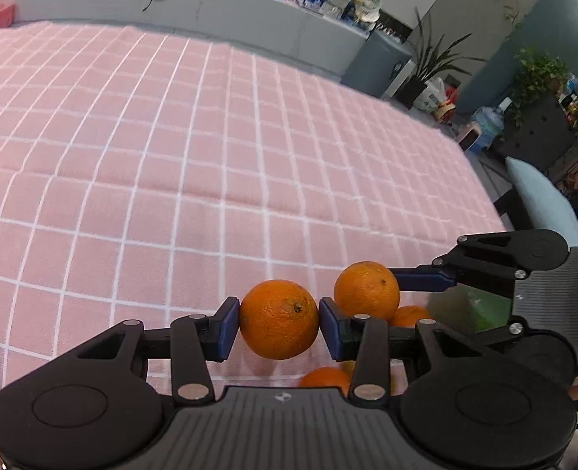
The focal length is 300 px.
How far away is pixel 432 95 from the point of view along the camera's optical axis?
184.6 centimetres

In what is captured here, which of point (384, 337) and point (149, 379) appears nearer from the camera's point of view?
point (384, 337)

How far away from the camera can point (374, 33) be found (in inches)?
50.01

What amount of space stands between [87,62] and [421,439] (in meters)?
0.452

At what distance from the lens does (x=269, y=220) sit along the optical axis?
0.872ft

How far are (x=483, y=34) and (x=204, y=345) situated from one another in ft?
8.438

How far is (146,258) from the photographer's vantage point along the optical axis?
0.654ft

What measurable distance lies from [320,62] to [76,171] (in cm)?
164.0

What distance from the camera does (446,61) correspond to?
1598 mm

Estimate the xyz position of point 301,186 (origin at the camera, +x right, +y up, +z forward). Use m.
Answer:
(0.013, 0.050, 0.308)

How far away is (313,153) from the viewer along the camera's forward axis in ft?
1.147

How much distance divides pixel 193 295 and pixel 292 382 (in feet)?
0.310

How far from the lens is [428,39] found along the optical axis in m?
1.559

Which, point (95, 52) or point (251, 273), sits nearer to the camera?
point (251, 273)

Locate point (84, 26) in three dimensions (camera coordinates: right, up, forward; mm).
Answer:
(-336, 345, 315)

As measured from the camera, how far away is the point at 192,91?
32.0 centimetres

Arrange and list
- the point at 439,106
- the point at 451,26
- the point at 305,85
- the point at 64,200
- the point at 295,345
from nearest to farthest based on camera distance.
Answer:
the point at 295,345 < the point at 64,200 < the point at 305,85 < the point at 451,26 < the point at 439,106

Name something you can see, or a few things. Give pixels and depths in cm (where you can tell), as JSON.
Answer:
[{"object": "grey counter", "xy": [201, 13], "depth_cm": 116.1}, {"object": "chair", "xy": [542, 206]}, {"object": "pink checked cloth", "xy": [160, 166], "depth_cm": 24.6}]
